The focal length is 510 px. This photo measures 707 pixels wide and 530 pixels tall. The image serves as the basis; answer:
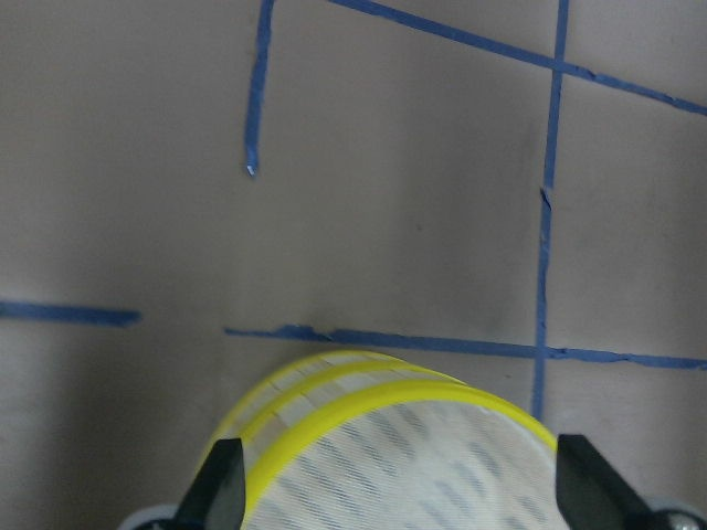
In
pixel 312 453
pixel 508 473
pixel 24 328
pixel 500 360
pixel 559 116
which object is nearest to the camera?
pixel 312 453

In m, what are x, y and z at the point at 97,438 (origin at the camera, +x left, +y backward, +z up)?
(0.172, -0.341, -0.115)

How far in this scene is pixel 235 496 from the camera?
0.450ft

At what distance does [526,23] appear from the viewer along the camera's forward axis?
447mm

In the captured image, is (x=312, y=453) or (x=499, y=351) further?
(x=499, y=351)

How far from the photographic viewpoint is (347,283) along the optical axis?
0.396 meters

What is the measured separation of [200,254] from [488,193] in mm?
240

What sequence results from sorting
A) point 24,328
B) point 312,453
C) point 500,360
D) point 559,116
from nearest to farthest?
point 312,453 < point 24,328 < point 500,360 < point 559,116

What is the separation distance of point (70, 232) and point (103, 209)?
2.6 cm

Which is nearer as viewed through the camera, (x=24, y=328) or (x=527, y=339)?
(x=24, y=328)

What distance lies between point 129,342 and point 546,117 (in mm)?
385

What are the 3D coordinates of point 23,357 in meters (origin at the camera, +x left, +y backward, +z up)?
(0.216, -0.332, -0.059)

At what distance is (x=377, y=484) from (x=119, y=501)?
0.180 m

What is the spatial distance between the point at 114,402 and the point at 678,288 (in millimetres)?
493

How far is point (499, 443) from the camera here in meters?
0.310

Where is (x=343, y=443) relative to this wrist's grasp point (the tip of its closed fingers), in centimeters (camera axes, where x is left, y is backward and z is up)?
(2.0, -12.3, -4.0)

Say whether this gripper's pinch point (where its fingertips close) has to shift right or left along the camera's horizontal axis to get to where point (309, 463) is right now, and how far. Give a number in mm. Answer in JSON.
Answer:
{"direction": "left", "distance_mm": 38}

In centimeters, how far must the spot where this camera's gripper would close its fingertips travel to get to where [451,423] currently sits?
15.1

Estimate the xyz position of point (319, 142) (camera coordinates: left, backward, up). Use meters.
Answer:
(0.028, -0.396, 0.096)

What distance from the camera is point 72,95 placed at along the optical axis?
34.9 cm

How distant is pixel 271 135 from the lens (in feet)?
1.265

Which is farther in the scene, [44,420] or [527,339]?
[527,339]

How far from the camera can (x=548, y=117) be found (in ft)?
1.488

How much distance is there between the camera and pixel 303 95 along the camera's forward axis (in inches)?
15.47

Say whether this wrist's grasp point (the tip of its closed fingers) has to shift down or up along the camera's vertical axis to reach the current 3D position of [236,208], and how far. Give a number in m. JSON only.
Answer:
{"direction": "up", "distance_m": 0.101}

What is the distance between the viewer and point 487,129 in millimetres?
437

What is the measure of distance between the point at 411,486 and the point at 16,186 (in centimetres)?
31.7
